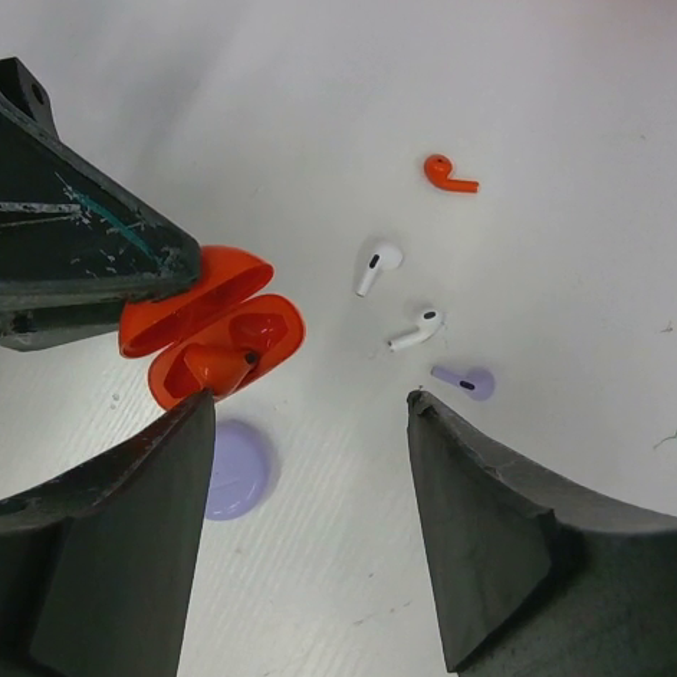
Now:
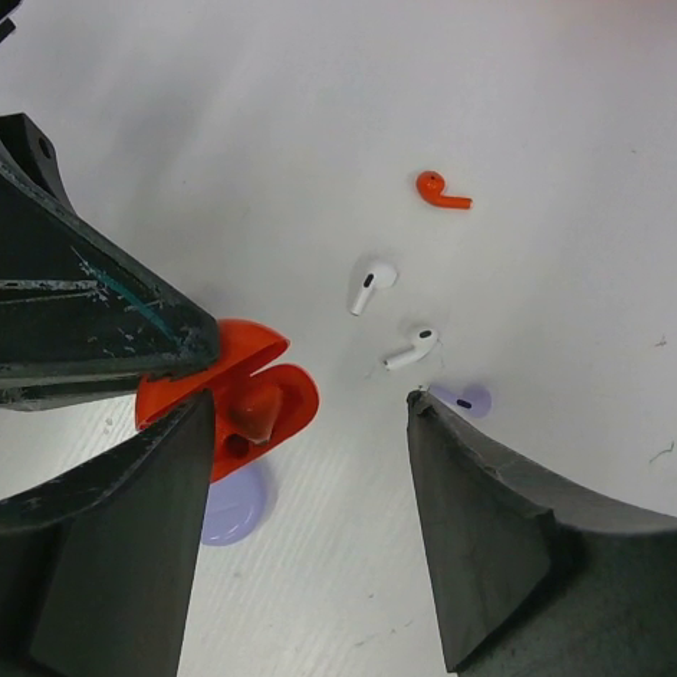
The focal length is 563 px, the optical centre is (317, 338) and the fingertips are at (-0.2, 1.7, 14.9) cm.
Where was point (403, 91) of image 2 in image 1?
[411, 75]
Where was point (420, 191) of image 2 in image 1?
[427, 174]
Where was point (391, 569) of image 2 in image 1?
[391, 549]
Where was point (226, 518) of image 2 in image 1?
[228, 492]
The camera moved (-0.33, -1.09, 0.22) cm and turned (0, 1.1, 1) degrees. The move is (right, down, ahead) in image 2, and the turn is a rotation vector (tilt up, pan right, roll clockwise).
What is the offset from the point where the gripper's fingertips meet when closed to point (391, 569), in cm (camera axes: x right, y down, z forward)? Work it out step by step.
In image 1: (391, 549)
Lens distortion: small
Corrected for the turn = (391, 549) rotated by (0, -1.1, -1) degrees = (384, 547)
Disparity in y = 547 - 569 = -22 px
Pixels from centre = 547 - 338 = 209 px
Depth = (focal length × move down - pixels from centre × move ahead) / disparity = (563 × (-1.09) - 209 × 0.22) / (-22) = (-613.67 - 45.98) / (-22) = -659.65 / (-22) = 30.0 cm
Right of the camera = (x - centre x) × depth / focal length = (391 - 317) × 30.0 / 563 = 3.9 cm
Down from the camera = (y - centre y) × depth / focal length = (569 - 338) × 30.0 / 563 = 12.3 cm
Offset = (right, down, depth) - fingertips = (3.9, 12.3, 30.0) - (-0.2, 1.7, 14.9) = (4.1, 10.6, 15.1) cm
Would closing now pinch that exact spot? no
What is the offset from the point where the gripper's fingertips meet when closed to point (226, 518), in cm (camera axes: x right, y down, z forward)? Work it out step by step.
In image 1: (228, 492)
Lens distortion: small
Corrected for the turn = (228, 492) rotated by (0, -1.1, -1) degrees = (220, 494)
Disparity in y = 494 - 518 = -24 px
Pixels from centre = 494 - 338 = 156 px
Depth = (focal length × move down - pixels from centre × move ahead) / disparity = (563 × (-1.09) - 156 × 0.22) / (-24) = (-613.67 - 34.32) / (-24) = -647.99 / (-24) = 27.0 cm
Right of the camera = (x - centre x) × depth / focal length = (226 - 317) × 27.0 / 563 = -4.4 cm
Down from the camera = (y - centre y) × depth / focal length = (518 - 338) × 27.0 / 563 = 8.6 cm
Offset = (right, down, depth) - fingertips = (-4.4, 8.6, 27.0) - (-0.2, 1.7, 14.9) = (-4.2, 6.9, 12.1) cm
Would closing now pinch that exact spot? no
